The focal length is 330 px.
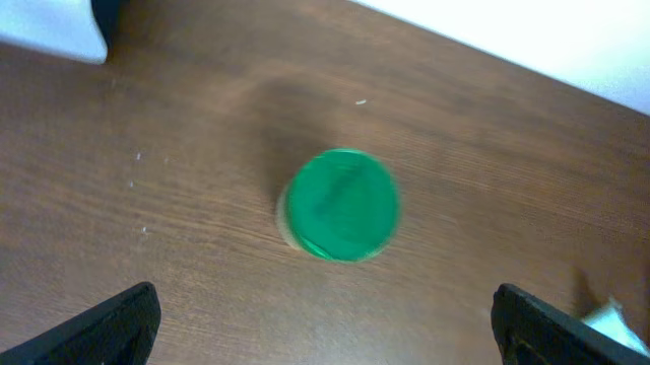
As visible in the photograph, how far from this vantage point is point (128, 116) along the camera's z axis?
248mm

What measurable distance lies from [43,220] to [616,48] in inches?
19.35

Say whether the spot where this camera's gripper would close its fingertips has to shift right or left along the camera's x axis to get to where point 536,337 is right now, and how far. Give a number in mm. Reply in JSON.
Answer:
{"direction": "right", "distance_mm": 50}

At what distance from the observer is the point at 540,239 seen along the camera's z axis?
31.7cm

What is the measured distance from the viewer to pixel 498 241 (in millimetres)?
305

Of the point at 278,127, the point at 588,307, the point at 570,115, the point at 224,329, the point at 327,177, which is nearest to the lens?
the point at 327,177

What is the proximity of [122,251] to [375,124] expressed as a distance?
224 millimetres

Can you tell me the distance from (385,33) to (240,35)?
13.6 centimetres

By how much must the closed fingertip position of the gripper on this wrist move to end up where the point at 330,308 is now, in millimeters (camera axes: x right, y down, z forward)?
(7, 66, 165)

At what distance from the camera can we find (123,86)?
0.251 metres

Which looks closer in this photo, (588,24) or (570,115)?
(588,24)

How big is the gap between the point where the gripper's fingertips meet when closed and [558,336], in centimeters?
5.6

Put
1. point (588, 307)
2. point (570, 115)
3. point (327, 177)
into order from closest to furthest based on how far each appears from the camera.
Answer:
1. point (327, 177)
2. point (588, 307)
3. point (570, 115)

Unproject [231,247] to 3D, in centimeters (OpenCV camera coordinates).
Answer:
(-6.9, 5.0, 25.0)

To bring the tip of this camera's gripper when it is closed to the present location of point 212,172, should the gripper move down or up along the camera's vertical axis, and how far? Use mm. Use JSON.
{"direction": "up", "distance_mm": 42}

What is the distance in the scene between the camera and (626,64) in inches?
12.43

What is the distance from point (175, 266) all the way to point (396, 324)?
18.0cm

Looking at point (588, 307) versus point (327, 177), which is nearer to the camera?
point (327, 177)

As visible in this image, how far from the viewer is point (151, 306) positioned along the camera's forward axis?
9.2 cm

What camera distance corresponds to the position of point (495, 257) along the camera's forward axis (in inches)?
11.87

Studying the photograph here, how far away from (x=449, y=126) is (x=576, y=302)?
210 millimetres

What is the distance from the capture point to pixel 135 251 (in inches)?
9.21

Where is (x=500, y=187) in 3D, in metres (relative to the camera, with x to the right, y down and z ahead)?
(0.171, 0.005, 0.315)

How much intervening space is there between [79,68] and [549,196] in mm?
431

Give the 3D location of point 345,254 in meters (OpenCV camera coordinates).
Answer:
(0.013, 0.042, 0.187)

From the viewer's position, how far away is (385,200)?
197mm
